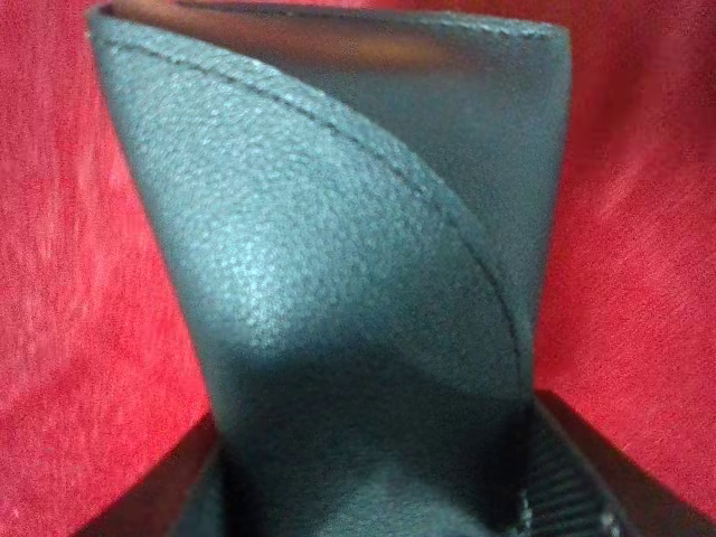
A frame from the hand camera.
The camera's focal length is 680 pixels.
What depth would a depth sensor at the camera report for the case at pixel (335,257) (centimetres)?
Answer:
9.0
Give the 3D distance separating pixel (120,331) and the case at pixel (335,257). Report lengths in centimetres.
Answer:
18.2
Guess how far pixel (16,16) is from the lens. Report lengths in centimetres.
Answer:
20.4
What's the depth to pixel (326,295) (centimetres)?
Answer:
9.1
